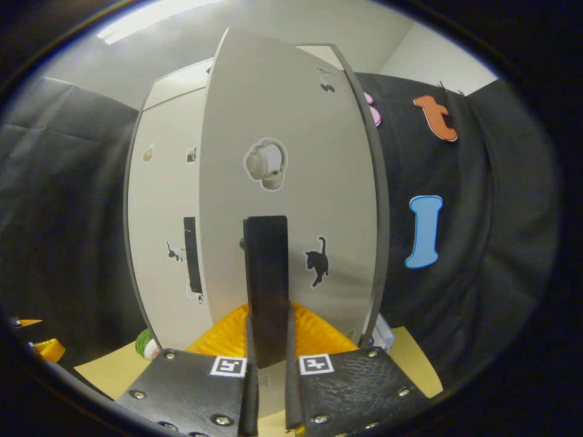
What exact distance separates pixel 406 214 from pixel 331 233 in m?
0.531

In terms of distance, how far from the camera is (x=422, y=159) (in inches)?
22.64

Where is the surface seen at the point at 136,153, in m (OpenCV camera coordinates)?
(-0.359, -0.180, 0.327)

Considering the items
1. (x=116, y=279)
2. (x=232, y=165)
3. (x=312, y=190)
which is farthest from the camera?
(x=116, y=279)

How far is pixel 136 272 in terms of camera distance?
35.3 centimetres

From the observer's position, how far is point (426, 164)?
573 millimetres

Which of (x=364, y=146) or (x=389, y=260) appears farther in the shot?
(x=389, y=260)

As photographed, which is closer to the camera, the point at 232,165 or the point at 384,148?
the point at 232,165

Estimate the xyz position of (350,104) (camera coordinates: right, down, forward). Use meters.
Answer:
(0.100, -0.206, 0.251)

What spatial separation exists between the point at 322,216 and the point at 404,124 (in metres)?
0.682

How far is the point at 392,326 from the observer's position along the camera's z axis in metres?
0.664

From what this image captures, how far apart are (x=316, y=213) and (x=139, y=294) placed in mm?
494

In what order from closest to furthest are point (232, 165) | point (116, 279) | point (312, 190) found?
point (232, 165) → point (312, 190) → point (116, 279)

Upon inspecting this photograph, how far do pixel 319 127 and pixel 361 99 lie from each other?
0.131m

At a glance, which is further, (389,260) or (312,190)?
(389,260)

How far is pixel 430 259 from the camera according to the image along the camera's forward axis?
60.4 centimetres

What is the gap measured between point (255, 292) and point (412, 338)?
88.0 cm

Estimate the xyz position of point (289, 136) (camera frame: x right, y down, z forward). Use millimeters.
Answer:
(0, -107, 207)

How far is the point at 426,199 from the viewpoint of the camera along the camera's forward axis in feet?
1.924

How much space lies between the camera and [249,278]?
0.404 ft

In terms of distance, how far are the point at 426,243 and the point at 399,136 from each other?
1.510 ft

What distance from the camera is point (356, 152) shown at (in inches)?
9.91

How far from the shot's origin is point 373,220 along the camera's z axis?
25.7 cm
